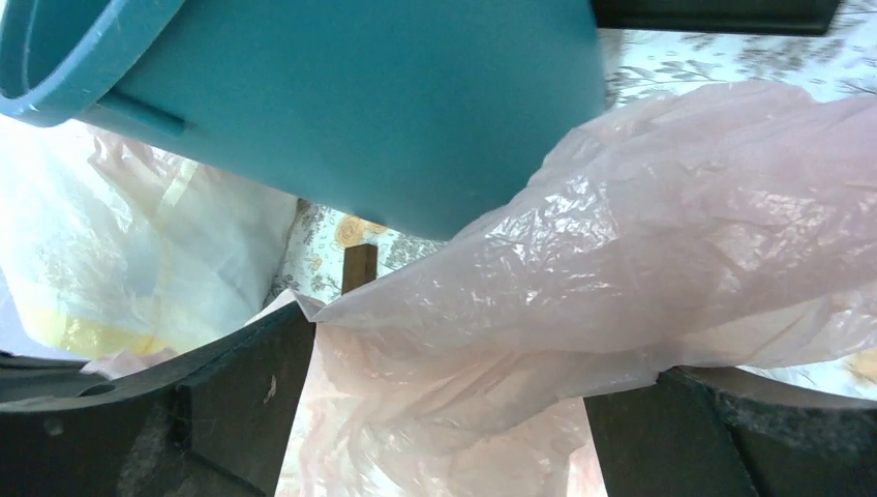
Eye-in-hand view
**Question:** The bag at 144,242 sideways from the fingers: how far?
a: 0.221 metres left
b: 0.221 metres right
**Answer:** a

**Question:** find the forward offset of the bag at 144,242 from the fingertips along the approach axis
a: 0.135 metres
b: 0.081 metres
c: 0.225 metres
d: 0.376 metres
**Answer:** a

